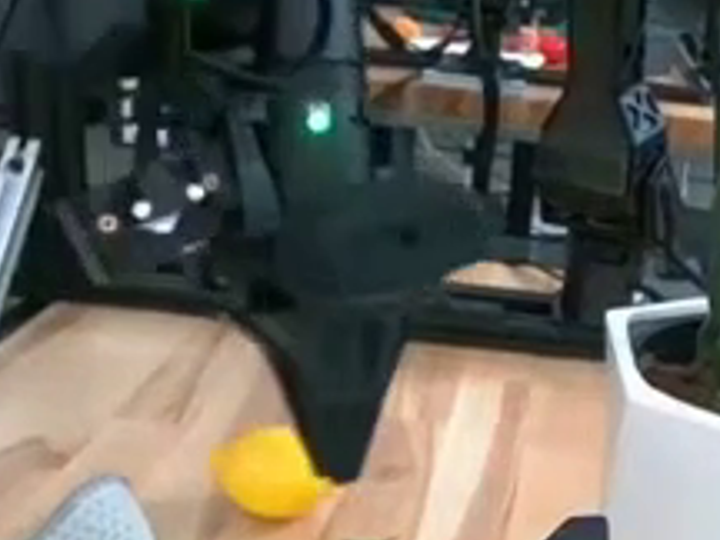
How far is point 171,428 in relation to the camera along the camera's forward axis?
24.53 inches

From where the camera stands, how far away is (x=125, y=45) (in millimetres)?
365

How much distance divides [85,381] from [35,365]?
37 mm

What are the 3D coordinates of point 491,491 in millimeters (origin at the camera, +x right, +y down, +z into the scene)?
(68, 115, 560)

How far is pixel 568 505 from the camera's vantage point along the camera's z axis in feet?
1.801

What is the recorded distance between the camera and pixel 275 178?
1.190ft

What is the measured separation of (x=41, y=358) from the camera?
707mm

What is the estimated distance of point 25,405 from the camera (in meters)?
0.646

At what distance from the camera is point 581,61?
638 millimetres

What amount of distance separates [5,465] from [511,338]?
1.049 feet

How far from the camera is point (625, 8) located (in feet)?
2.006

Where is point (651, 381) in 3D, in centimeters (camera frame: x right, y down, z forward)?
(10.7, 4.1, 39.2)

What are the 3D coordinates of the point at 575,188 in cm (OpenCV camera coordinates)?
(13.5, -5.2, 68.3)

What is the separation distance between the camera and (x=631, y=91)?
2.120 feet
